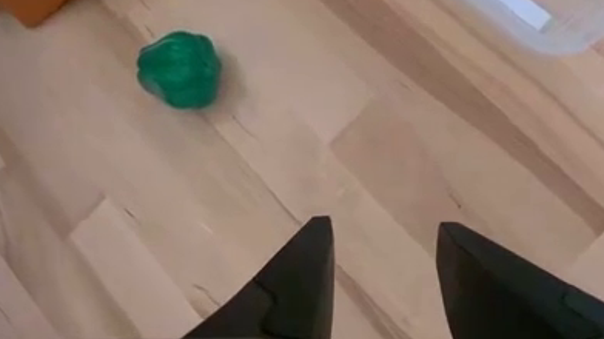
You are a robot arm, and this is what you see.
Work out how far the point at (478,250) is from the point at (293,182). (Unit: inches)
9.7 in
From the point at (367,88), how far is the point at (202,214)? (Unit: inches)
5.5 in
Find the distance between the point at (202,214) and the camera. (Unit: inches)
13.7 in
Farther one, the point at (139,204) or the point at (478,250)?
the point at (139,204)
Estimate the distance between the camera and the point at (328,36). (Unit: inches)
13.2 in
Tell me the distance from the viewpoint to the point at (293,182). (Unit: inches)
13.1 in
